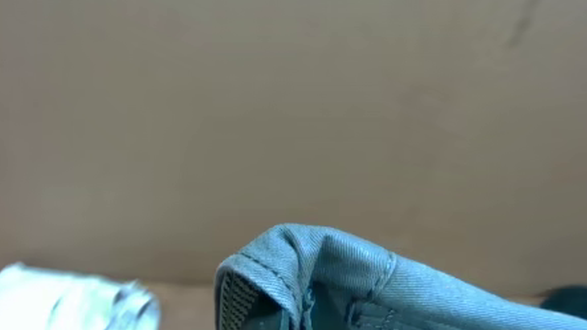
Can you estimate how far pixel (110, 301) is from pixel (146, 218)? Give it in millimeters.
About 141mm

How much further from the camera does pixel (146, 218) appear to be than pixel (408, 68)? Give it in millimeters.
About 127mm

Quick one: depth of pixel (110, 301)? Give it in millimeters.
About 693mm

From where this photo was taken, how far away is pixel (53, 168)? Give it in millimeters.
About 668mm

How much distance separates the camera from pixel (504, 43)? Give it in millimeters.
About 603mm

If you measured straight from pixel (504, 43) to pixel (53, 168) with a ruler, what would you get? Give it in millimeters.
About 700mm

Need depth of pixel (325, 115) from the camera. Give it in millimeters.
About 651mm

